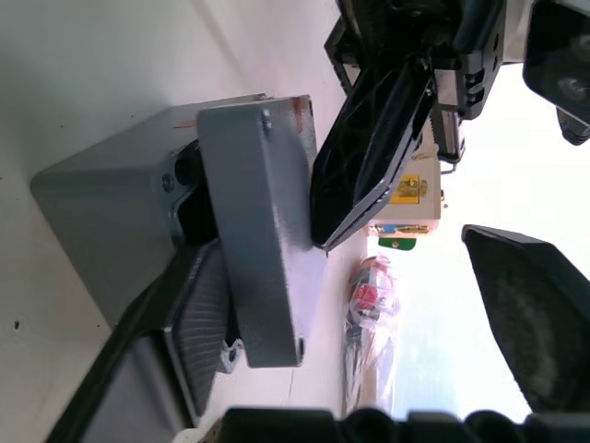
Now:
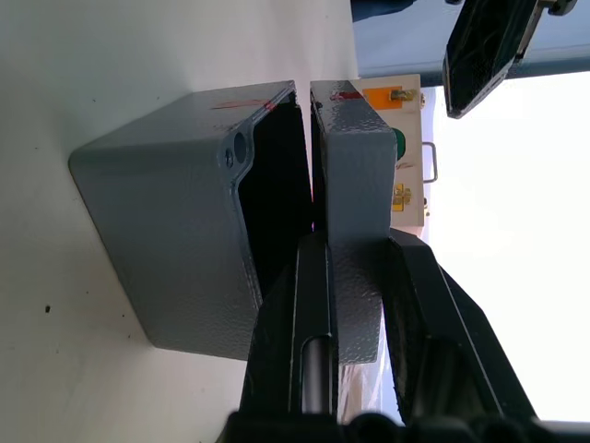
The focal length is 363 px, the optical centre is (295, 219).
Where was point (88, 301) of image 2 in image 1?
[60, 314]
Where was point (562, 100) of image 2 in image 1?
out of view
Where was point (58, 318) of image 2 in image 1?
[28, 332]
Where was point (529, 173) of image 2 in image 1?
[562, 158]
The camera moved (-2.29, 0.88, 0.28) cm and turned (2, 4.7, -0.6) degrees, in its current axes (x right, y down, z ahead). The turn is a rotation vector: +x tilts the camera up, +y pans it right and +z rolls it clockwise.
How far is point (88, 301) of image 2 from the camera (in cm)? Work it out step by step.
Same point in image 1: (60, 314)
Lens distortion: small
With the camera's turn undone = (60, 314) rotated by (-2, -4.7, 0.6) degrees = (11, 331)
Shift in x = 11 - 88 = -77 px
Pixels from centre = 11 - 295 = -284 px
Depth = (focal length * move right - pixels from centre * move ahead) / shift = (363 * (-2.29) - (-284) * 0.28) / (-77) = (-831.27 - (-79.52)) / (-77) = -751.75 / (-77) = 9.8 cm
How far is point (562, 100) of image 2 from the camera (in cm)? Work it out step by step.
Same point in image 1: out of view, so can't triangulate
Depth: about 85.1 cm
